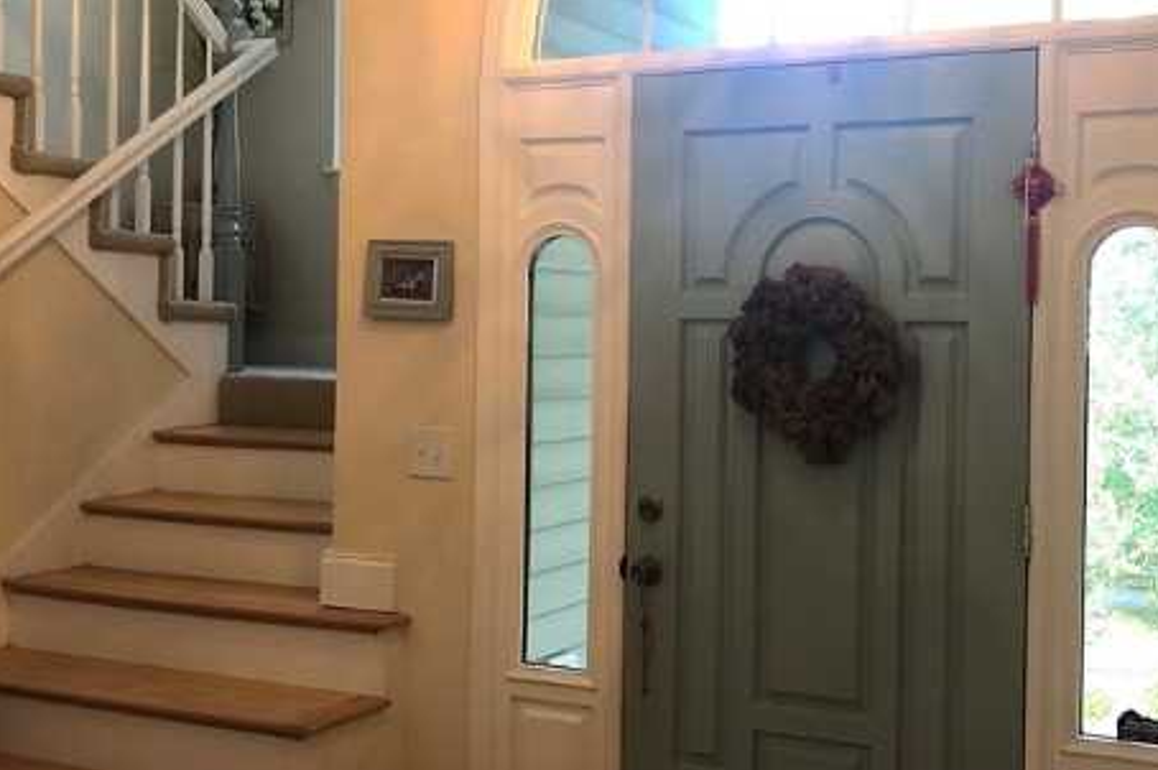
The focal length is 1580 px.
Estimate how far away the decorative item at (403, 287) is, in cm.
384.2
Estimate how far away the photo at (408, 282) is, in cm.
384.2
